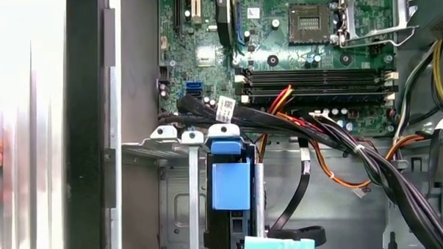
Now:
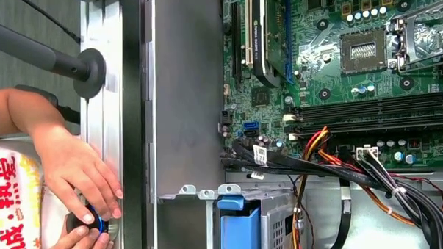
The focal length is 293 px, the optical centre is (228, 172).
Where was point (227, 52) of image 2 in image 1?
[164, 1]
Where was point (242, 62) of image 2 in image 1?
[186, 13]
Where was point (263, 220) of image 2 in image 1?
[258, 168]
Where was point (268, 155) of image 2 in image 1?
[235, 109]
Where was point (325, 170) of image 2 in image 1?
[293, 128]
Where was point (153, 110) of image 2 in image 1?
[116, 22]
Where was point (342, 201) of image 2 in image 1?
[302, 162]
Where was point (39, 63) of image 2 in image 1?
out of view
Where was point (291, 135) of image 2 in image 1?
[244, 97]
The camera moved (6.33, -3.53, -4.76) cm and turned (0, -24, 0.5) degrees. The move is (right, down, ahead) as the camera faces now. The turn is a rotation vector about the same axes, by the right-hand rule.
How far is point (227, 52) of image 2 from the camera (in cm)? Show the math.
In image 1: (164, 1)
Lens distortion: small
Without the rotation = (164, 1) rotated by (0, 24, -0.5) degrees = (287, 2)
Disparity in x = 287 - 227 = 60 px
Pixels from centre = 287 - 228 = 59 px
Depth = (focal length * move right - pixels from centre * move ahead) / disparity = (293 * 6.33 - 59 * (-4.76)) / 60 = (1854.69 - (-280.84)) / 60 = 2135.53 / 60 = 35.6 cm
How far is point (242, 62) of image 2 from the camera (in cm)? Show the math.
In image 1: (186, 13)
Lens distortion: small
Without the rotation = (186, 13) rotated by (0, 24, -0.5) degrees = (310, 8)
Disparity in x = 310 - 242 = 68 px
Pixels from centre = 310 - 228 = 82 px
Depth = (focal length * move right - pixels from centre * move ahead) / disparity = (293 * 6.33 - 82 * (-4.76)) / 68 = (1854.69 - (-390.32)) / 68 = 2245.01 / 68 = 33.0 cm
